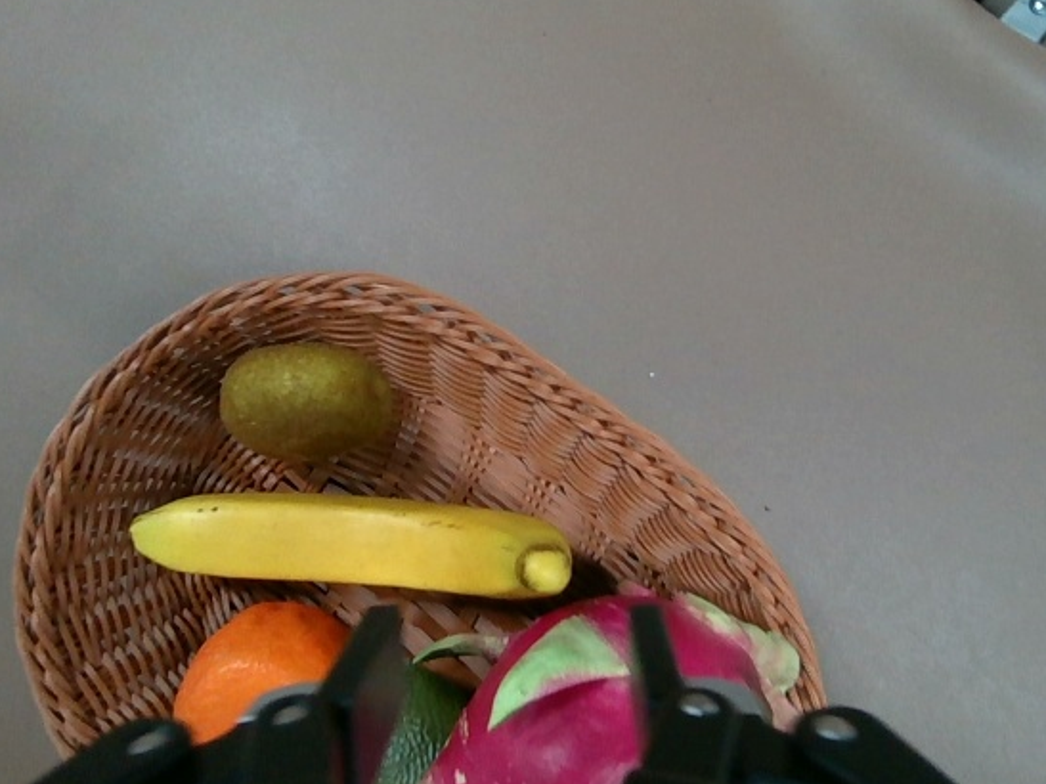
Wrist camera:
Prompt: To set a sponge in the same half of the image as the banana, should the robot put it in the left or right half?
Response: left

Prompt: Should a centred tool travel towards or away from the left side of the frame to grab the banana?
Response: towards

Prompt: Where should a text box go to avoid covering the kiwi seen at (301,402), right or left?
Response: right

